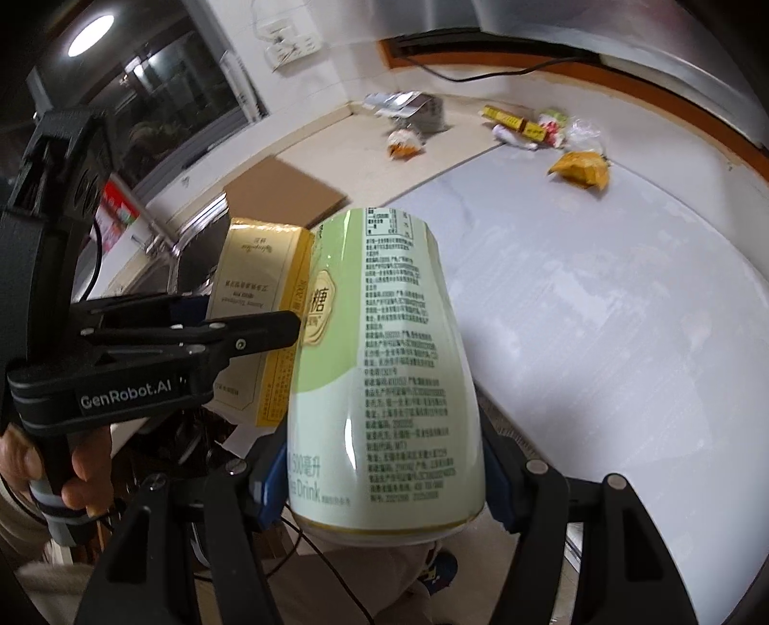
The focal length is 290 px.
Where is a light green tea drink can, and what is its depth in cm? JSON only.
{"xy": [379, 366], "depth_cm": 8.1}
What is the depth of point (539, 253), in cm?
23.9
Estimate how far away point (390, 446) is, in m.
0.071
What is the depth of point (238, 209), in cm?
49.7
